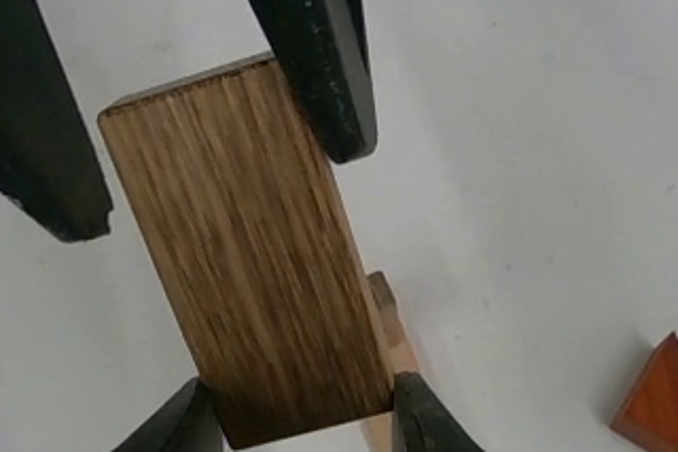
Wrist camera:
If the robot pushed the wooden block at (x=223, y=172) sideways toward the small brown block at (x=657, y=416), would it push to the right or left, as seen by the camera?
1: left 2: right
2
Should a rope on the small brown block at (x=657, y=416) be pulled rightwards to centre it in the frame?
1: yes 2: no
2
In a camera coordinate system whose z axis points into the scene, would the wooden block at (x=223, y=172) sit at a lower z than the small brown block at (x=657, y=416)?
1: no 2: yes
2
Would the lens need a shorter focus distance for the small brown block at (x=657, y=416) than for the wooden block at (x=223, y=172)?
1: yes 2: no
2
